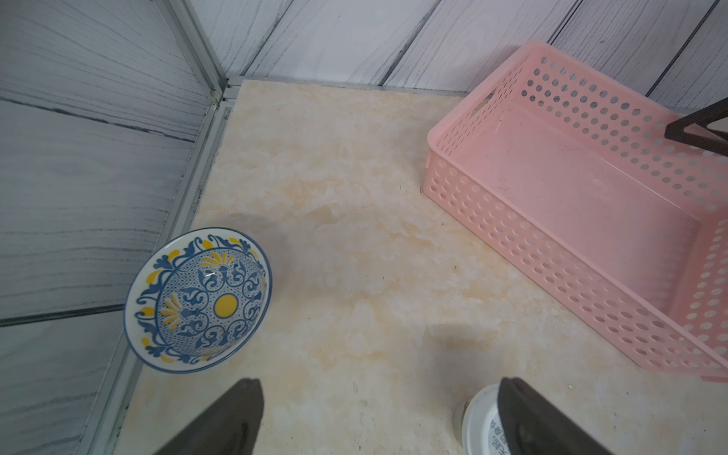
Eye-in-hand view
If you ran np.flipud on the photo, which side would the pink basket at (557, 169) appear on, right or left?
right

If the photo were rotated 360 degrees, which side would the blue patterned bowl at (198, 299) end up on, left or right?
left

